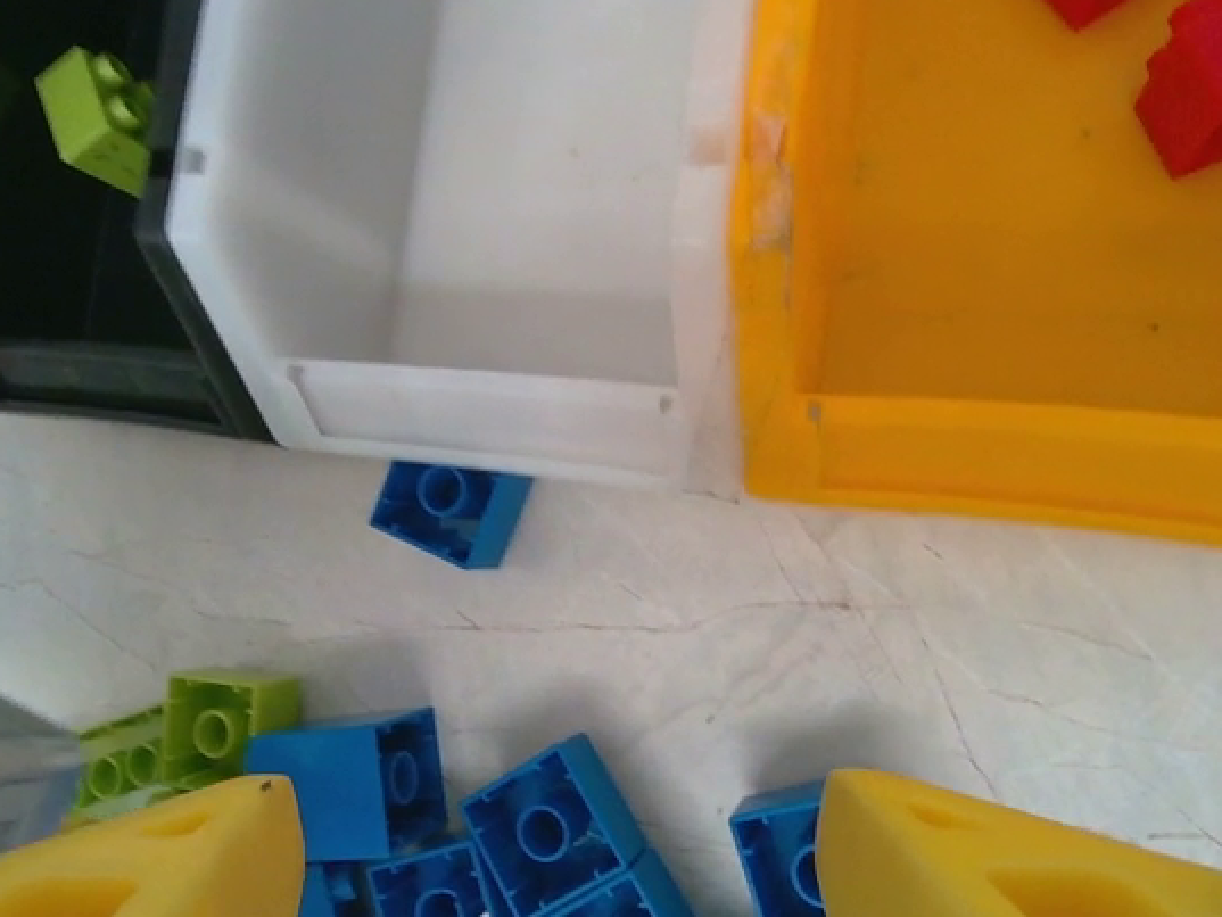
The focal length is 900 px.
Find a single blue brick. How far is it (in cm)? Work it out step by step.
Location: (447, 508)
Endpoints: (382, 486), (516, 530)
Apparent size = sqrt((516 - 382)^2 + (530 - 486)^2) = 141 px
Physical size ≈ 3.6 cm
Distance = focal length * physical size / apparent size = 900 * 3.6 / 141 = 23.0 cm
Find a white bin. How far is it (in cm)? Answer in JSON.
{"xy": [485, 403], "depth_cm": 20.0}
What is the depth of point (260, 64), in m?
0.191
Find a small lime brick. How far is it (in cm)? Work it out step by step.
Location: (101, 117)
Endpoints: (73, 167), (124, 64)
Apparent size = sqrt((124 - 73)^2 + (167 - 64)^2) = 115 px
Physical size ≈ 3.6 cm
Distance = focal length * physical size / apparent size = 900 * 3.6 / 115 = 28.2 cm
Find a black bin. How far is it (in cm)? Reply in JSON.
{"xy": [30, 356], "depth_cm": 24.6}
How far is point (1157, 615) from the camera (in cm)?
18.7
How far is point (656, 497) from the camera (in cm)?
22.8
